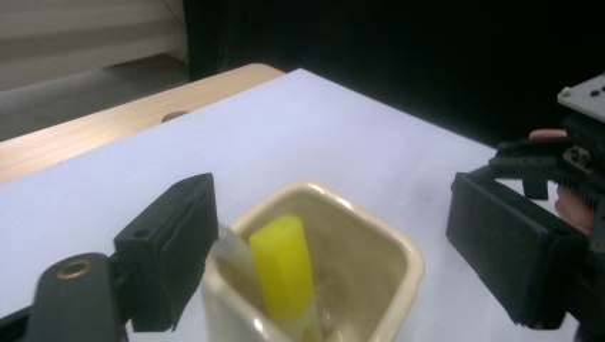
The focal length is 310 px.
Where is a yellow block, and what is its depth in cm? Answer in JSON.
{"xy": [284, 268], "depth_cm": 12.4}
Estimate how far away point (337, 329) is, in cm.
20.6
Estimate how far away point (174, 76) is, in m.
1.91
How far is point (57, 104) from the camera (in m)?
1.50
